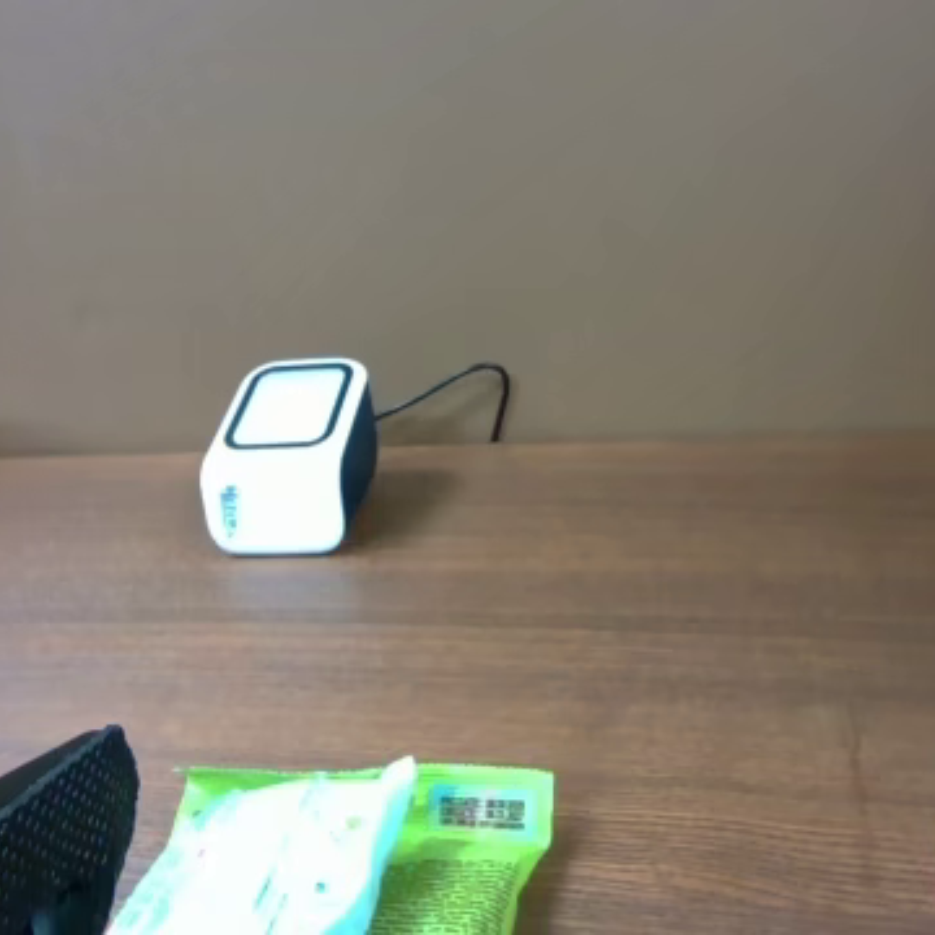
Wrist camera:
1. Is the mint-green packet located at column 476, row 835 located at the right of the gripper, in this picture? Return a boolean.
False
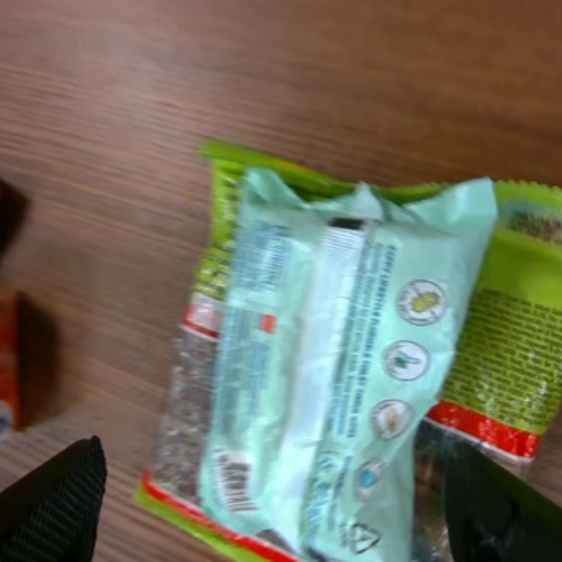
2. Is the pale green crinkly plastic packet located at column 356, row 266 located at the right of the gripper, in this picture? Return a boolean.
True
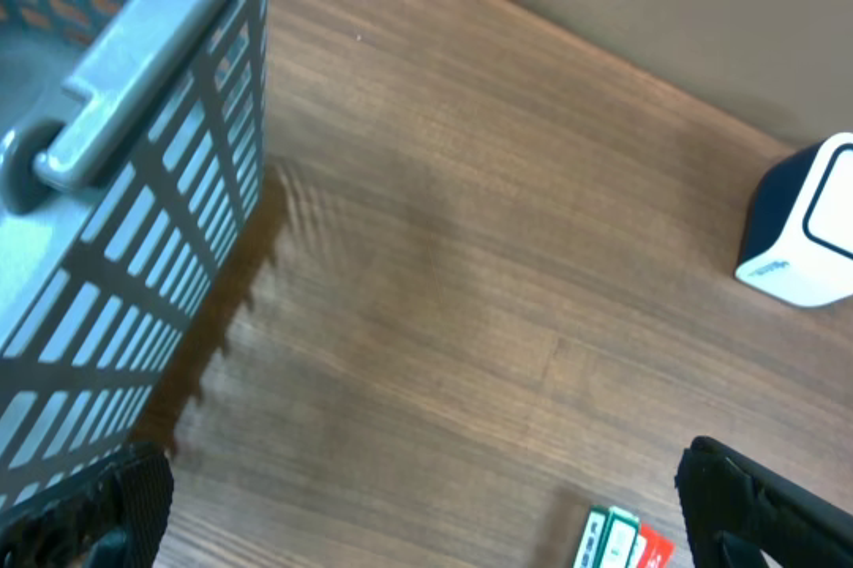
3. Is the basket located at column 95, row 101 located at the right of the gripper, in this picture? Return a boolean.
False
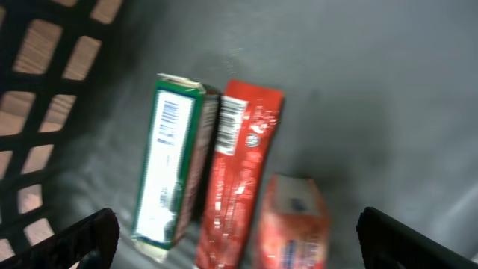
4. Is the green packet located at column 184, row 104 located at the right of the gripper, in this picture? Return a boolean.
False
